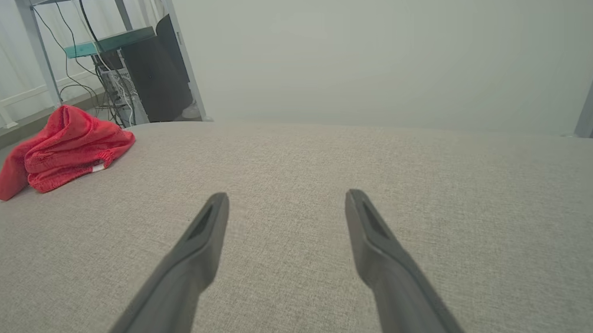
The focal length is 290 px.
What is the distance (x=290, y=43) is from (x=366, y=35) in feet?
0.614

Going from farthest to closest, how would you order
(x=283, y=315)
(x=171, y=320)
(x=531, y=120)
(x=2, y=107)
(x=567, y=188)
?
(x=2, y=107)
(x=531, y=120)
(x=567, y=188)
(x=283, y=315)
(x=171, y=320)

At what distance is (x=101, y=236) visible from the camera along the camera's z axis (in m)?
0.284

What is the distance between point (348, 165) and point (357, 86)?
446mm

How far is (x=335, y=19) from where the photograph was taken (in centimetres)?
66.6

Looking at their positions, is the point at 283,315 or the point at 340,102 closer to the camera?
the point at 283,315

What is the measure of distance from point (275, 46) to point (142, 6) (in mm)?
2387

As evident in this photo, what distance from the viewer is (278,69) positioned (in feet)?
2.571

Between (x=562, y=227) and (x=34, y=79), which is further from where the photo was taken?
(x=34, y=79)

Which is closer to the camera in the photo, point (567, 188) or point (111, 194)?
point (567, 188)

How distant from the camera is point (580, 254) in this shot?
0.654ft

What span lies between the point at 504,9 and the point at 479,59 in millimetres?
93

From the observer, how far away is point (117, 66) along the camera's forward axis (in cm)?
137.4

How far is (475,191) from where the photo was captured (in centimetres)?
27.0

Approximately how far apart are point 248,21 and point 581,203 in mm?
740

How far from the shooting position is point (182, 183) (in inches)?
13.59

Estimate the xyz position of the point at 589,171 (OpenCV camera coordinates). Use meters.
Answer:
(0.281, 0.005, 0.281)

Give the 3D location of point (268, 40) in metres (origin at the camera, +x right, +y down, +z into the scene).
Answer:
(-0.073, -0.323, 0.752)

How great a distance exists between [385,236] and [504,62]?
26.28 inches

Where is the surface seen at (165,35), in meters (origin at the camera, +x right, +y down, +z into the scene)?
(-0.718, -0.718, 1.569)

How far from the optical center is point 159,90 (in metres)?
1.658

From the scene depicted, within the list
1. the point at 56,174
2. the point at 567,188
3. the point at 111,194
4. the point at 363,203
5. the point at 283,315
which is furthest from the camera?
the point at 56,174

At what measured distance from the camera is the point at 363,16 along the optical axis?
25.24 inches
